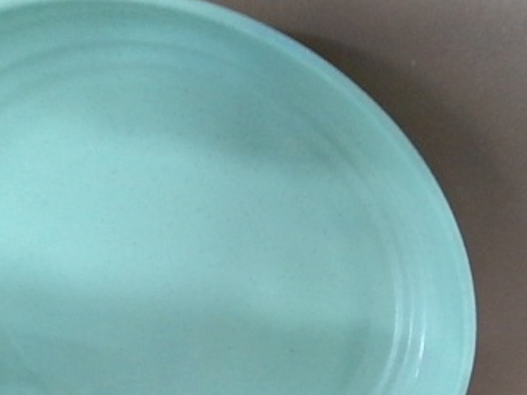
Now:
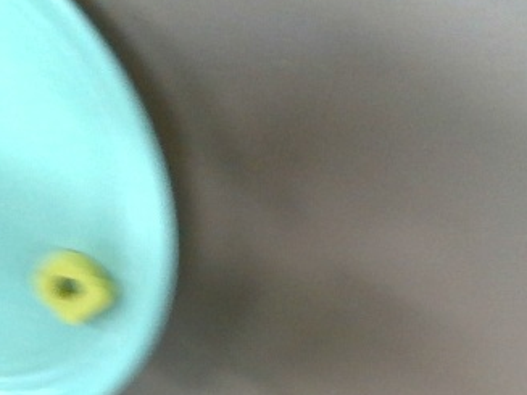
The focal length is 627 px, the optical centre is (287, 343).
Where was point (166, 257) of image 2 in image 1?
[473, 326]
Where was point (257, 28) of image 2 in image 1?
out of view
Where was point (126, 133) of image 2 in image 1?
[400, 198]
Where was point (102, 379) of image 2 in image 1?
out of view
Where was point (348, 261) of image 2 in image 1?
out of view
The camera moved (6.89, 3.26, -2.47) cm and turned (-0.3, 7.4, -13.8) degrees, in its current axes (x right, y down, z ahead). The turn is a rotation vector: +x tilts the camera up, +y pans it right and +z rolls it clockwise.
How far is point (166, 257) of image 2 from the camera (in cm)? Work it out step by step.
Same point in image 1: (473, 326)
Lens distortion: small
With the camera's turn undone = (473, 326) rotated by (0.3, -7.4, 13.8) degrees = (388, 357)
Disparity in x = 388 - 166 = 222 px
Pixels from centre = 388 - 287 = 101 px
Depth = (focal length * move right - pixels from centre * move ahead) / disparity = (627 * 6.89 - 101 * (-2.47)) / 222 = (4320.03 - (-249.47)) / 222 = 4569.5 / 222 = 20.6 cm
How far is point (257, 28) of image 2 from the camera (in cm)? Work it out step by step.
Same point in image 1: out of view, so can't triangulate
Depth by eye ~ 19.2 cm
